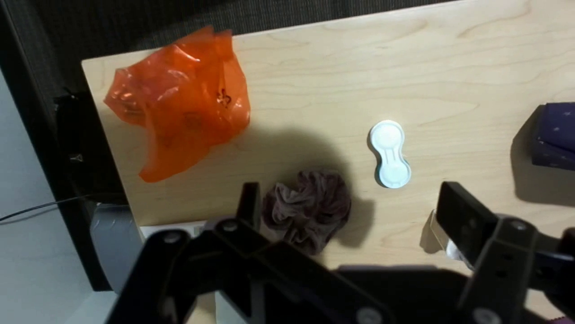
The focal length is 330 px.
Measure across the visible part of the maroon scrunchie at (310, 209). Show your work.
True size: about 7.2 cm
Edge pixels: (286, 185), (337, 231)
Size in pixels = sqrt((337 - 286)^2 + (231 - 185)^2) = 69 px
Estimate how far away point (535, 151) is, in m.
0.292
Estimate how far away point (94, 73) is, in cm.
32.0
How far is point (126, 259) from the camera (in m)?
1.077
